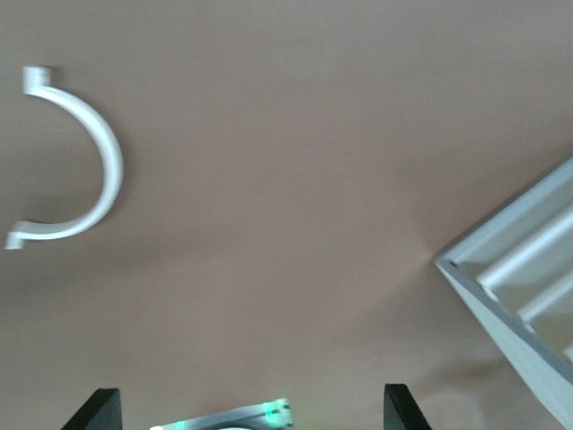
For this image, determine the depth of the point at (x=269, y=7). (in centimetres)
45.3 centimeters

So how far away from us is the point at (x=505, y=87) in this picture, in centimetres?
52.6 centimeters

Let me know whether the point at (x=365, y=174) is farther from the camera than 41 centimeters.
yes

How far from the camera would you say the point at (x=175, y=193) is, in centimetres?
50.6 centimeters

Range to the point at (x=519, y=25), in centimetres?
50.2 centimeters

